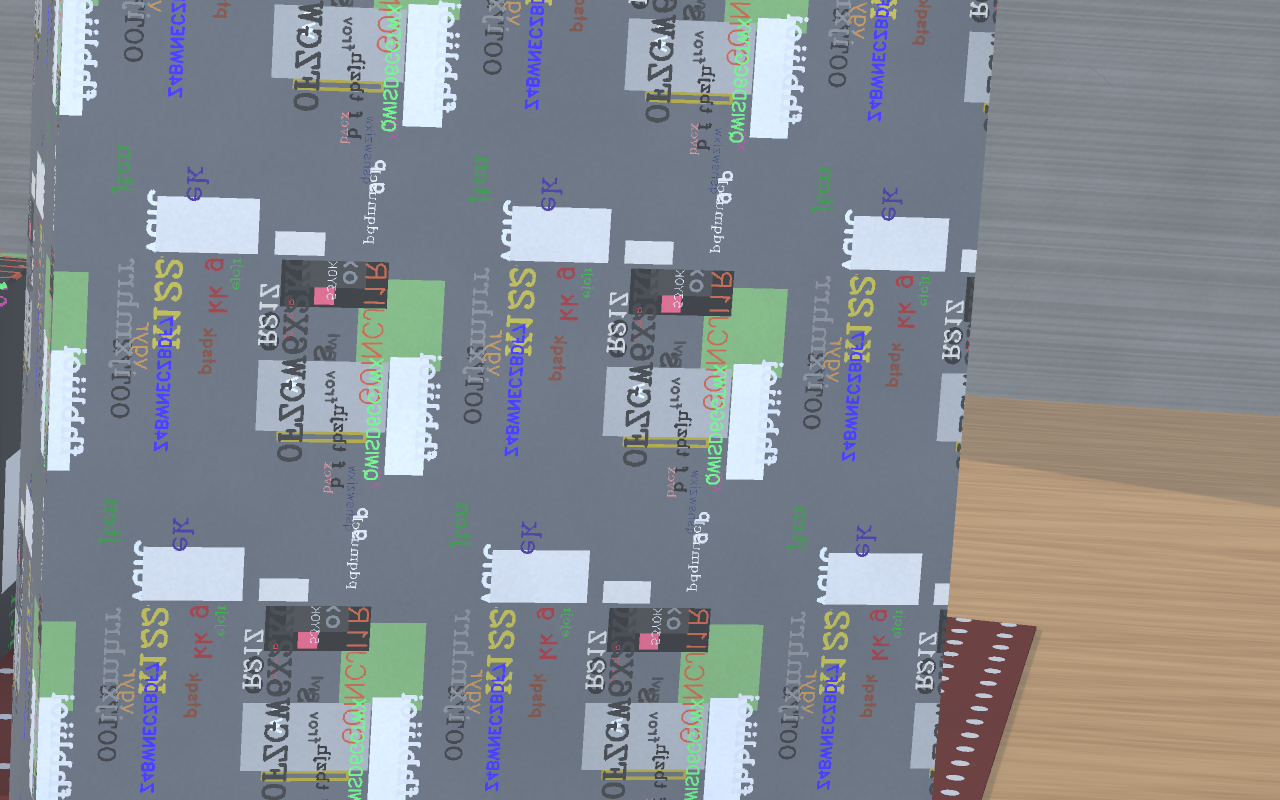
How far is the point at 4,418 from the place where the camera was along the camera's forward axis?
90.3 centimetres

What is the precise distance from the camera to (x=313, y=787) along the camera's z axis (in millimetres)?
684

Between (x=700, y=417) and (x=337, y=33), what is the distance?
0.091m

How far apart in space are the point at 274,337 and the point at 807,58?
101mm

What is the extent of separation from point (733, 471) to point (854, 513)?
0.92 inches

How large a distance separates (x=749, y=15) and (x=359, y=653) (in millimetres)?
127

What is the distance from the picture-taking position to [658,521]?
687mm

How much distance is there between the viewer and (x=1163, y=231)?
1400mm

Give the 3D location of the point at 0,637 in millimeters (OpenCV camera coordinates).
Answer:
(-146, 54, 917)

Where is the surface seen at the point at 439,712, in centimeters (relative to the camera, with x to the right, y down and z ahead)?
(-3.4, 5.4, 68.6)

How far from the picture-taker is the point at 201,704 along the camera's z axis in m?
0.677

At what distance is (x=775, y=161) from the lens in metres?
0.678

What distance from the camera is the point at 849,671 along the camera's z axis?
2.298ft

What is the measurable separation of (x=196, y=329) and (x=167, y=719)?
6.7 cm

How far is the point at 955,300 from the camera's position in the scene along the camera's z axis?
0.690 metres

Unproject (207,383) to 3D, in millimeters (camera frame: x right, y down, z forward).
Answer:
(-72, -3, 665)

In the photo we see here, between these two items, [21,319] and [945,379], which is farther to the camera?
[21,319]

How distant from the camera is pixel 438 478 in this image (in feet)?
2.221

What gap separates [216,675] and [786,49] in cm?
14.3

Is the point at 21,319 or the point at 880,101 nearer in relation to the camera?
the point at 880,101

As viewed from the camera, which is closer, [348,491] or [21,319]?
[348,491]
